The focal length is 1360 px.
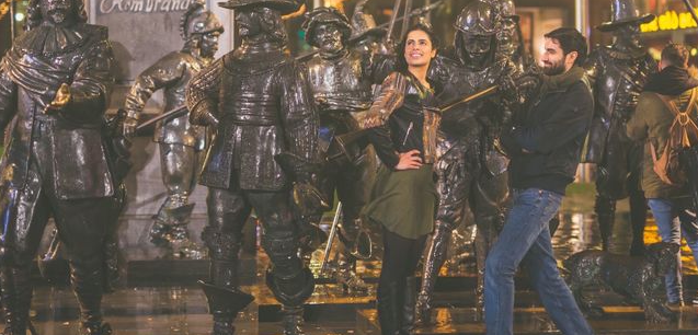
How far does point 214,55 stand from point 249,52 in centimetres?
381

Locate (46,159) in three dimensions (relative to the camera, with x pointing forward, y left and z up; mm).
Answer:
(8271, 1848, 50)

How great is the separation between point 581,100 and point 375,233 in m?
5.77

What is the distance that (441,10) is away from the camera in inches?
1796

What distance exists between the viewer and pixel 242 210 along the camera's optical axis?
8.93 m

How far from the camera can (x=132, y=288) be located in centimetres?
1180

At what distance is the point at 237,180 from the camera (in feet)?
28.8

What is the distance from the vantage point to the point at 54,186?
8244 millimetres

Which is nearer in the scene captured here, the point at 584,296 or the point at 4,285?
the point at 4,285

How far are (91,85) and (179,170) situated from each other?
4.48 meters

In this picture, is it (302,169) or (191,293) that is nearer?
(302,169)

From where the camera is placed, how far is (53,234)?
40.5 ft

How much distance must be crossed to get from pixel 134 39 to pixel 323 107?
2155 millimetres

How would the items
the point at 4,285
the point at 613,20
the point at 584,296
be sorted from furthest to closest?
the point at 613,20 > the point at 584,296 > the point at 4,285

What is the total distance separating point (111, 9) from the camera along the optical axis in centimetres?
1287

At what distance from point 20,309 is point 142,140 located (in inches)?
201

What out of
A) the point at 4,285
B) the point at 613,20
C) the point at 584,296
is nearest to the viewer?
the point at 4,285

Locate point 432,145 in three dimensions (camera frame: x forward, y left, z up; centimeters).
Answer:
(838, -51, 14)

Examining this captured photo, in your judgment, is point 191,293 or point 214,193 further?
point 191,293

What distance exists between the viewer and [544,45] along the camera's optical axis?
349 inches

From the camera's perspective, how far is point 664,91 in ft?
36.6

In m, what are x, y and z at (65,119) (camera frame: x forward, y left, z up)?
(8.28, 1.74, 0.29)

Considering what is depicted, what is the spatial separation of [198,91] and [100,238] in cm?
116
